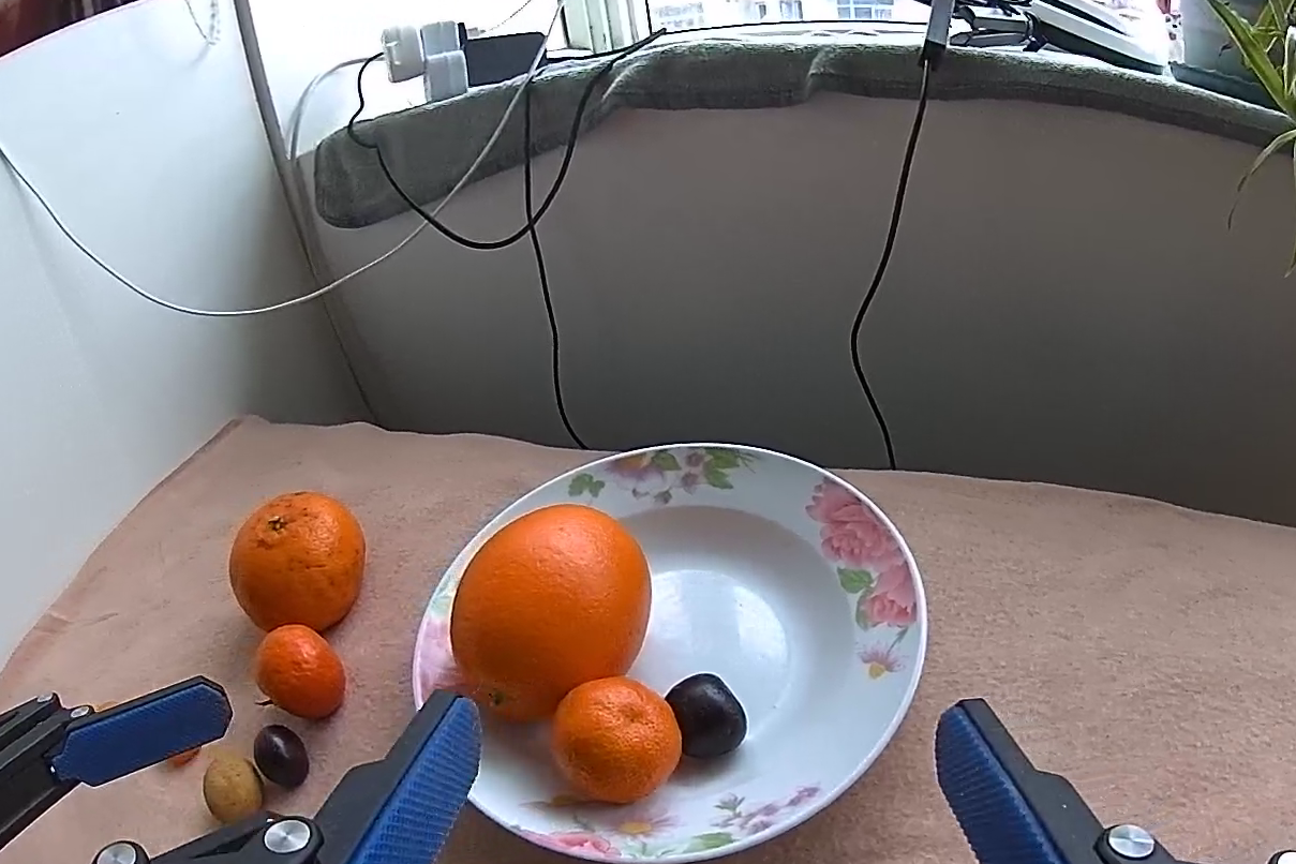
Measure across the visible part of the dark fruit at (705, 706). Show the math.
Physical size ≈ 2.7 cm
Opposite edges: (695, 675), (721, 755)
Size in pixels = √((721 - 695)² + (755 - 675)²) = 84 px
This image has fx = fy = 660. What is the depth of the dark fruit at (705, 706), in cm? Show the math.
Distance from the camera = focal length · physical size / size in pixels = 660 · 2.7 / 84 = 21.2 cm
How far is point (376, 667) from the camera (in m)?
0.252
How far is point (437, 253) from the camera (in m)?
0.451
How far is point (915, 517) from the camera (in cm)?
27.9
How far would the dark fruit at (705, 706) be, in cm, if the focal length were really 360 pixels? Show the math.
Distance from the camera = focal length · physical size / size in pixels = 360 · 2.7 / 84 = 11.6 cm
